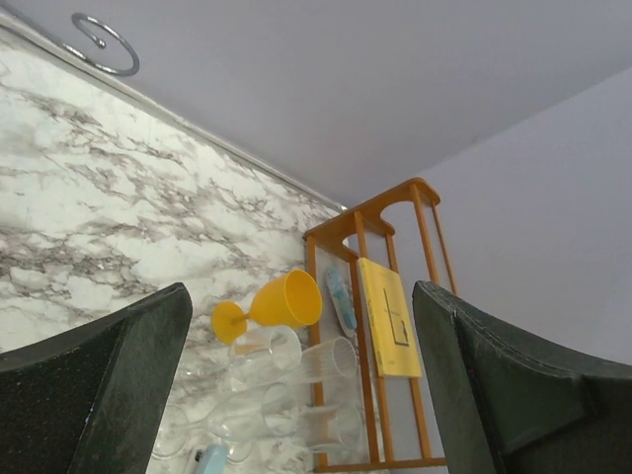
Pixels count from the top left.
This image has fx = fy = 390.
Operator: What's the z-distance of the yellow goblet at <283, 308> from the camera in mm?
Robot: 534 mm
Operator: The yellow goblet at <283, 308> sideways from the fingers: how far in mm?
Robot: Left 40 mm
